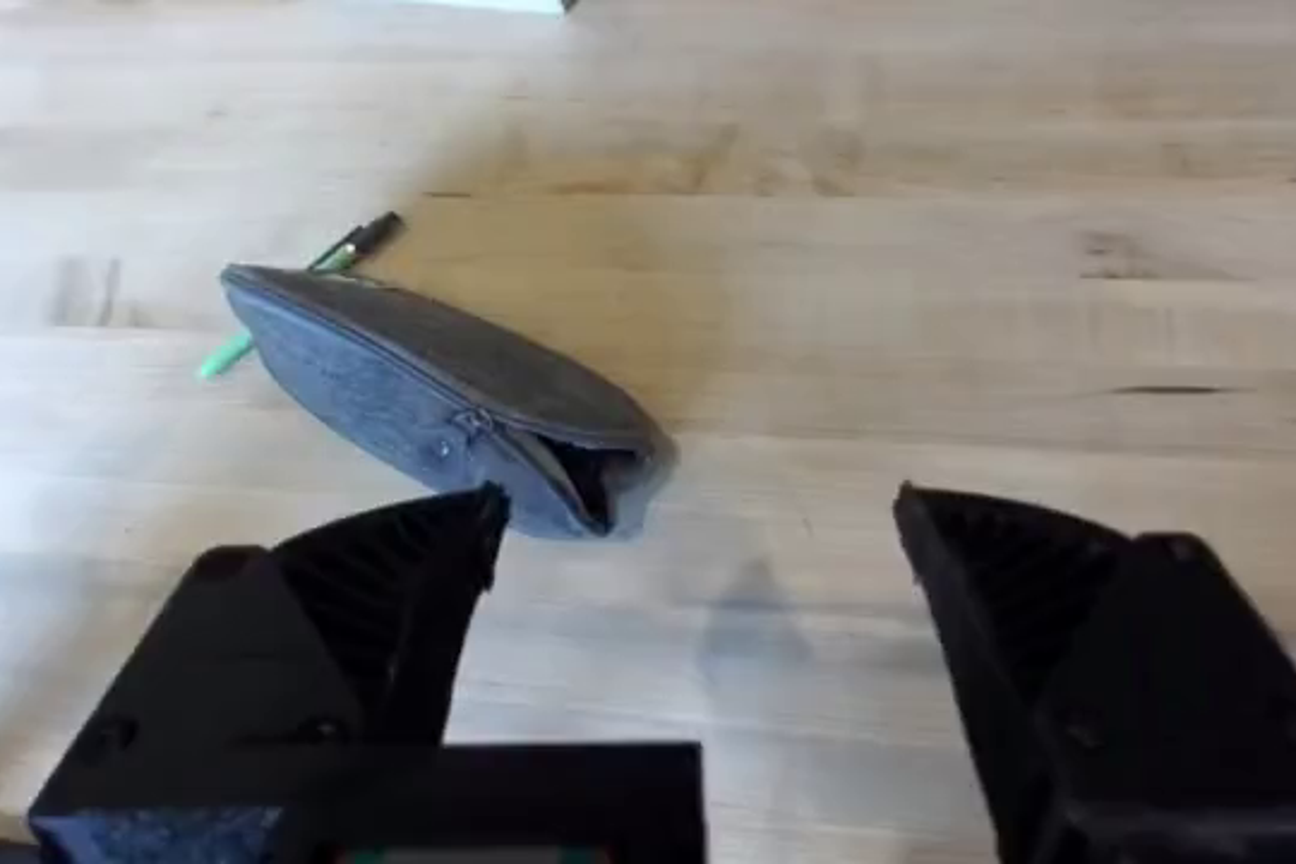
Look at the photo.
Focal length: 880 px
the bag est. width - 88mm.
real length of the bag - 226mm.
